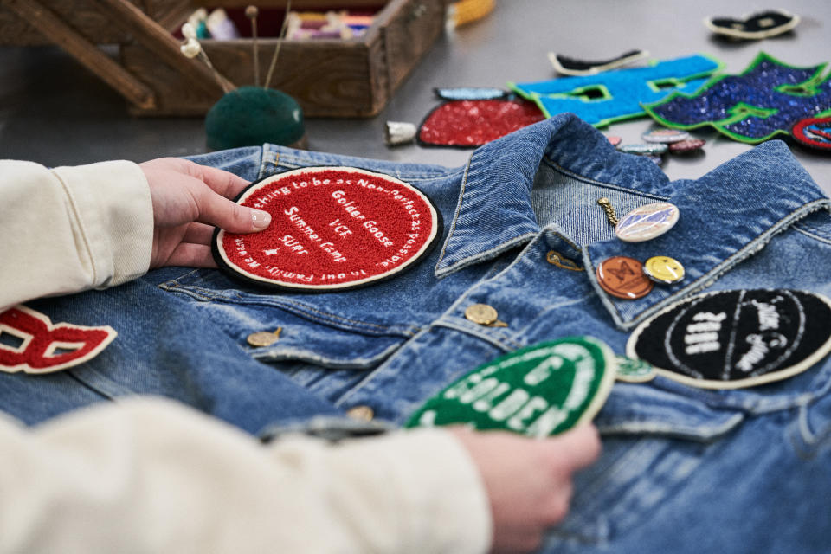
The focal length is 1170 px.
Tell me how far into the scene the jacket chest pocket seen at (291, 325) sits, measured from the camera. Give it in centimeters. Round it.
I'd estimate 52 cm.
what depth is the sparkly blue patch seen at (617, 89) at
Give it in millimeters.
Its depth is about 795 mm.
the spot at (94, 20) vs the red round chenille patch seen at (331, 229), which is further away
The farther one is the spot at (94, 20).
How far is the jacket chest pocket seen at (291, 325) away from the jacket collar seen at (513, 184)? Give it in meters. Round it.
It's about 0.13 m.
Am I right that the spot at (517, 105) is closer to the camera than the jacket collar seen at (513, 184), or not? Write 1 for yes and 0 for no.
0
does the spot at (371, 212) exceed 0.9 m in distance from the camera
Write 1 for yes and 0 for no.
0
